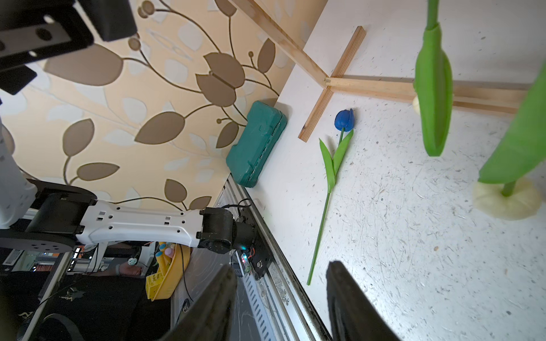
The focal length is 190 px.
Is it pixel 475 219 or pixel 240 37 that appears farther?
pixel 240 37

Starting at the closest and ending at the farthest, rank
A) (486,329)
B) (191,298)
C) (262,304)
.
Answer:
(486,329) → (262,304) → (191,298)

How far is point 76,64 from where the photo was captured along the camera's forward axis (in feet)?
1.53

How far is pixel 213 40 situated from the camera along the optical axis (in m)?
0.56

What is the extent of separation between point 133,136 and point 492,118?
0.78 metres

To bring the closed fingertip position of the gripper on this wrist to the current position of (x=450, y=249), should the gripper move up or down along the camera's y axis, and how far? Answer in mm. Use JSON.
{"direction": "down", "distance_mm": 38}

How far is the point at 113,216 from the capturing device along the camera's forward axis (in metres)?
0.37

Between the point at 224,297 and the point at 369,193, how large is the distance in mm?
291

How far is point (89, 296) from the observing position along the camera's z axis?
70.6 cm

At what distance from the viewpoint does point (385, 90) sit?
1.031ft

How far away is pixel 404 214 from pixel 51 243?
563 millimetres

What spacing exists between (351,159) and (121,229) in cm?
46.2

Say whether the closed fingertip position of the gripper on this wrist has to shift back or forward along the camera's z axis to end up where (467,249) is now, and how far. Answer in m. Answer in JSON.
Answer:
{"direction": "forward", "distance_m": 0.115}

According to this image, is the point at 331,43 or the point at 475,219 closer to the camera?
the point at 475,219

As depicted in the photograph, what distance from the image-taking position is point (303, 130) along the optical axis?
46.4 centimetres

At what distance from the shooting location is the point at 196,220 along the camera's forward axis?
430 mm

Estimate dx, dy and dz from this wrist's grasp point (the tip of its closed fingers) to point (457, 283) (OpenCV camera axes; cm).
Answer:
(19.7, 6.9, 11.3)

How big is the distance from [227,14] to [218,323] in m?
0.68

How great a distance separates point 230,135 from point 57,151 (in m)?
0.47

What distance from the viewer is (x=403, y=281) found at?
245 millimetres

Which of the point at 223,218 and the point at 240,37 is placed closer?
the point at 223,218

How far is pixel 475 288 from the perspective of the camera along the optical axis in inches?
7.80

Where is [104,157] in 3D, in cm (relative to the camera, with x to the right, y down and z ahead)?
(-51.6, -2.8, 57.0)

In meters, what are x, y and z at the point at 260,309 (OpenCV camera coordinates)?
(-0.037, 0.290, 0.415)

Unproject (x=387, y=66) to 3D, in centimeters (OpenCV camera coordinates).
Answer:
(20.9, -17.8, 36.4)

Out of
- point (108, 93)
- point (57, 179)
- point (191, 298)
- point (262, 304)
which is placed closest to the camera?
point (262, 304)

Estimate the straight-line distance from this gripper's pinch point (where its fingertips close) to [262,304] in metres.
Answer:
0.40
